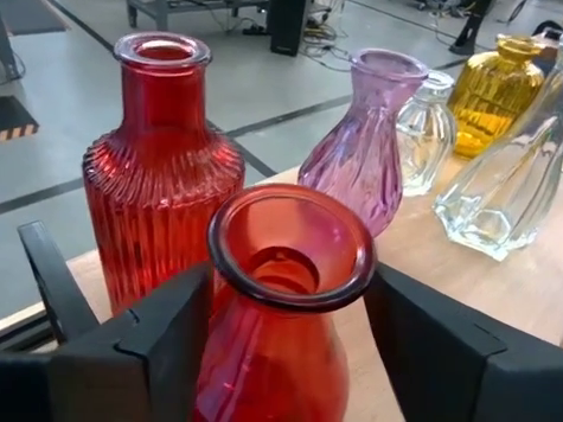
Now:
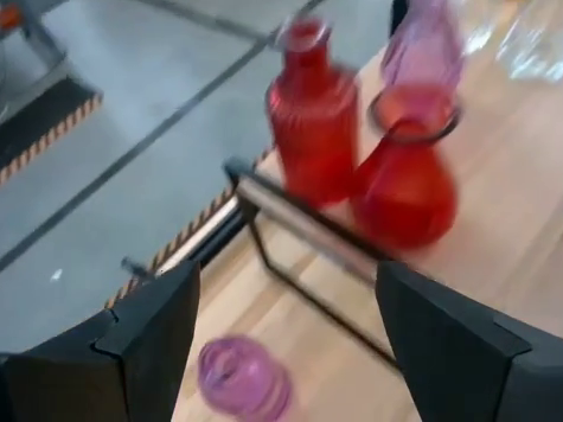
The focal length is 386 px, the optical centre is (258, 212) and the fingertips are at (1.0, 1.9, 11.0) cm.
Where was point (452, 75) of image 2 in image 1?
[381, 212]
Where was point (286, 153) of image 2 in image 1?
[105, 249]
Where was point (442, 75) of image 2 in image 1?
[370, 207]
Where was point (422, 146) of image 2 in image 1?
[303, 312]
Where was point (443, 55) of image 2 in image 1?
[376, 182]
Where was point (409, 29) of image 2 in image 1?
[341, 133]
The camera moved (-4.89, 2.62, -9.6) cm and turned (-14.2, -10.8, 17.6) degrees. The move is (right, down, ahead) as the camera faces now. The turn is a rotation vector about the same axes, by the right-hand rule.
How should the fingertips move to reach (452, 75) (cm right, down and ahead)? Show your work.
Match in image 1: (381, 212)
Lens distortion: small, but there's too little parallax to triangulate reliably
Depth by eye ~ 28.1 cm
Right of the camera ~ 14.3 cm
Down from the camera ~ -10.1 cm
From the fingertips = (right, down, depth) - fingertips = (14.3, -10.1, 28.1) - (1.0, 1.9, 11.0) = (13.3, -12.0, 17.1) cm
If I closed now, would that point be between the fingertips? no
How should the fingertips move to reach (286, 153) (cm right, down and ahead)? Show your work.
Match in image 1: (105, 249)
Lens distortion: small
Without the rotation = (105, 249) rotated by (14.2, 10.8, -17.6) degrees = (187, 186)
Disparity in x = 187 - 286 = -99 px
Pixels from centre = 187 - 258 = -71 px
Depth = (focal length * move right - pixels from centre * move ahead) / disparity = (386 * (-4.89) - (-71) * (-9.6)) / (-99) = (-1887.54 - 681.6) / (-99) = -2569.14 / (-99) = 26.0 cm
Right of the camera = (x - centre x) * depth / focal length = (286 - 258) * 26.0 / 386 = 1.9 cm
Down from the camera = (y - centre y) * depth / focal length = (153 - 212) * 26.0 / 386 = -4.0 cm
From the fingertips = (right, down, depth) - fingertips = (1.9, -4.0, 26.0) - (1.0, 1.9, 11.0) = (0.9, -5.9, 15.0) cm
If I closed now, would that point be between the fingertips? no
